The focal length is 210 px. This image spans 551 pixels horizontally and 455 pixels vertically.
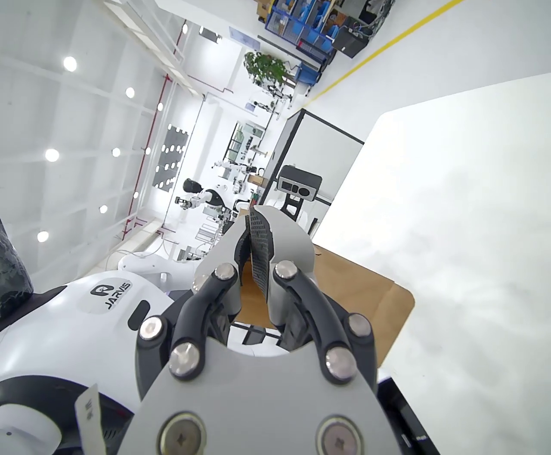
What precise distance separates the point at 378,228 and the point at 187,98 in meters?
7.16

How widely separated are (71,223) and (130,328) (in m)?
5.54

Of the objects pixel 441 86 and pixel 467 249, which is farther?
pixel 441 86

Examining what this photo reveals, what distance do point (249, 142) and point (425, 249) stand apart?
6.47 meters

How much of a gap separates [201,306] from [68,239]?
598.0cm

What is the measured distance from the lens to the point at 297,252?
9.6 centimetres

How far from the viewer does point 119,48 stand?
393.9cm

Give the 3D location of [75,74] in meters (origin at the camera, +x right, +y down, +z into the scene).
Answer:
(-3.252, -2.476, 3.262)

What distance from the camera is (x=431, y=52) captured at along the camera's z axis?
1.54 meters

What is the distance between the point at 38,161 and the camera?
3178 mm

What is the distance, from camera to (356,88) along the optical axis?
2.80 m

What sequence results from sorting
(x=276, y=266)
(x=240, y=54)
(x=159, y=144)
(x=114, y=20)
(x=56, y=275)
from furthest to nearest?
1. (x=159, y=144)
2. (x=240, y=54)
3. (x=56, y=275)
4. (x=114, y=20)
5. (x=276, y=266)

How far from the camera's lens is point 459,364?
27.7cm

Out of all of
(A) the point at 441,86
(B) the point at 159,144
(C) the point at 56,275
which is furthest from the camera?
(B) the point at 159,144

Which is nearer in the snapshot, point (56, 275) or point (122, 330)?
point (122, 330)

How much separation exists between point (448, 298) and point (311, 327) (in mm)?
408

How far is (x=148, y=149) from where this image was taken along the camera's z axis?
20.100 feet

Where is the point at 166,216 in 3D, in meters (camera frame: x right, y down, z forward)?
(-3.078, -0.085, 6.364)

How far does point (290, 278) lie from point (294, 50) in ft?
18.15

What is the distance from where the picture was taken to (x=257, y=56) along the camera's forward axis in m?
4.76

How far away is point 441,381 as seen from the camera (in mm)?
289

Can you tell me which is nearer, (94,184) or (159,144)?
(94,184)

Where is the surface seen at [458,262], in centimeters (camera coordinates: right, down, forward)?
(33.3, 7.4, 33.8)
